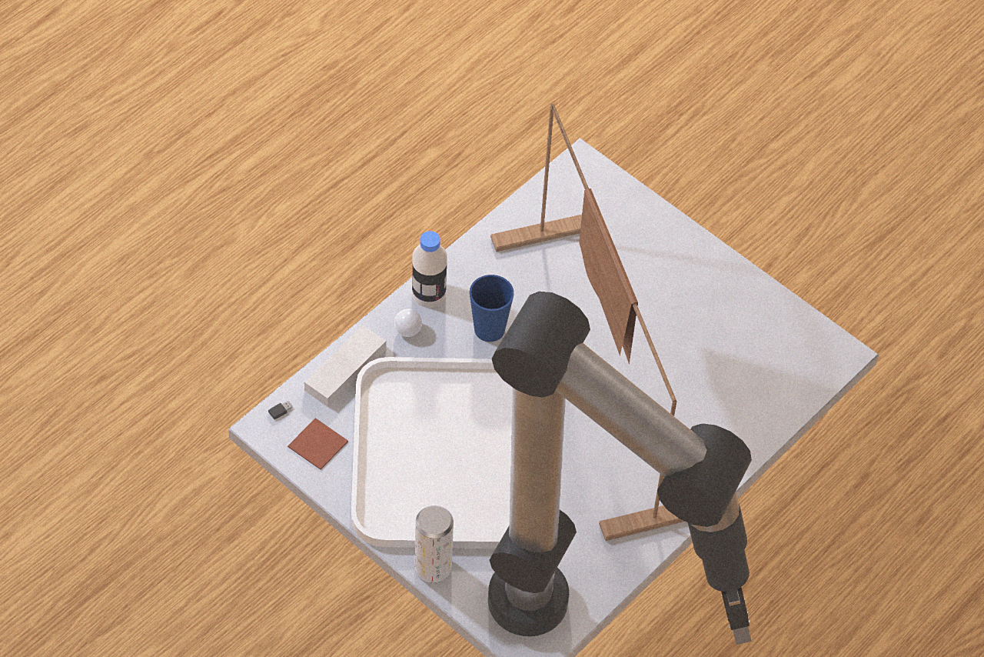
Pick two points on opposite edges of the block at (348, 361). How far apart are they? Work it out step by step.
Physical span ≈ 14.2 cm
Edges: (313, 397), (376, 334)
Span in the image = √((376 − 313)² + (397 − 334)²) = 89 px
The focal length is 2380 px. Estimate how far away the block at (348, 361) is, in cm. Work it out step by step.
Depth = focal length × physical span ÷ span in the image = 2380 × 14.2 ÷ 89 = 379.7 cm
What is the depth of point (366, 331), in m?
3.627
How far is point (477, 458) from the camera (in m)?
3.527
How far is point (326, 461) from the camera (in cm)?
351.6
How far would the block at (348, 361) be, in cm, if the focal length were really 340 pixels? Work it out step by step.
Depth = focal length × physical span ÷ span in the image = 340 × 14.2 ÷ 89 = 54.2 cm
